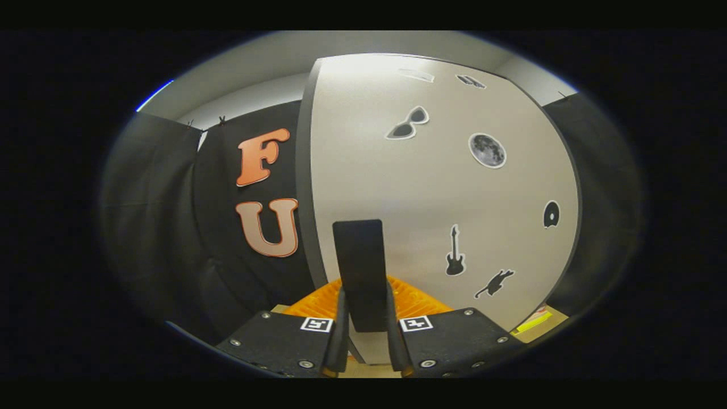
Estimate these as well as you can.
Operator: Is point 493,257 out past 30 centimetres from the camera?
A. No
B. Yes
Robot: A. No
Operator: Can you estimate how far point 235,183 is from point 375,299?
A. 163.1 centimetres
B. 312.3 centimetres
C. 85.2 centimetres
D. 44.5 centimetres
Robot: C. 85.2 centimetres
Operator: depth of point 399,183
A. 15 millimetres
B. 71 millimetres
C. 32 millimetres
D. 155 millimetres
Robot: D. 155 millimetres
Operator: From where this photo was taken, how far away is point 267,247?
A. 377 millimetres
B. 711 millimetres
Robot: B. 711 millimetres
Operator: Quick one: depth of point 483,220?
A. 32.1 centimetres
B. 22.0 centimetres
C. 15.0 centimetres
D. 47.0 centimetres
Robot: C. 15.0 centimetres
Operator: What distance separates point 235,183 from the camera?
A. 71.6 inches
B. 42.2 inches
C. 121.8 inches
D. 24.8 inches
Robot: D. 24.8 inches
